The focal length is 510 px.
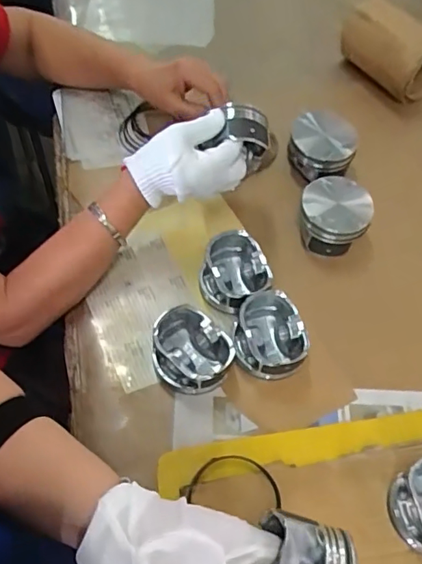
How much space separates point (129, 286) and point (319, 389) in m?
0.246

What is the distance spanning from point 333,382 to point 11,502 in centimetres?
37.4

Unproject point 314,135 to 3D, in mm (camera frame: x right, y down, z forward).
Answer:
(133, -184, 705)

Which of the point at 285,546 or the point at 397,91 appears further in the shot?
the point at 397,91

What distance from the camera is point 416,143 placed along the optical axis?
774mm

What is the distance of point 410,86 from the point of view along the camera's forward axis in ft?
2.563

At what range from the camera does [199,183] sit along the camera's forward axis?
1.829 ft

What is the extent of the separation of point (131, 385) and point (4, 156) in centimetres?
35.5

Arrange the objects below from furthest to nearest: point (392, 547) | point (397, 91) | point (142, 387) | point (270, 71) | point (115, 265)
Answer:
point (270, 71)
point (397, 91)
point (115, 265)
point (142, 387)
point (392, 547)

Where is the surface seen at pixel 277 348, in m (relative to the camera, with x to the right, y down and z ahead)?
(0.073, 0.075, 0.564)

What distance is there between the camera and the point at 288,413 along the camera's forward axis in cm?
54.2

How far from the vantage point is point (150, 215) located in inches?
26.62

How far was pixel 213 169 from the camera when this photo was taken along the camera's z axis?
55.6 cm

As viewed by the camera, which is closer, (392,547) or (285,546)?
(285,546)

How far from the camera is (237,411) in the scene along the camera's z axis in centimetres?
52.8

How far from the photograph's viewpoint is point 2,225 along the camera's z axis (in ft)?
2.169

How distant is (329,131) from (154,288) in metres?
0.308

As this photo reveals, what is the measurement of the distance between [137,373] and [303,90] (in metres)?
0.575

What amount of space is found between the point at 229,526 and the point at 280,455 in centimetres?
23.0

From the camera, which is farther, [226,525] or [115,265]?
[115,265]

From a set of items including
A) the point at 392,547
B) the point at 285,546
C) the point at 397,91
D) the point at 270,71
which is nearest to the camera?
the point at 285,546

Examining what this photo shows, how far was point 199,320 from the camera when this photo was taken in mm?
544

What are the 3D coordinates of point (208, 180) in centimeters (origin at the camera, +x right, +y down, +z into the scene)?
(-0.4, -10.3, 55.7)
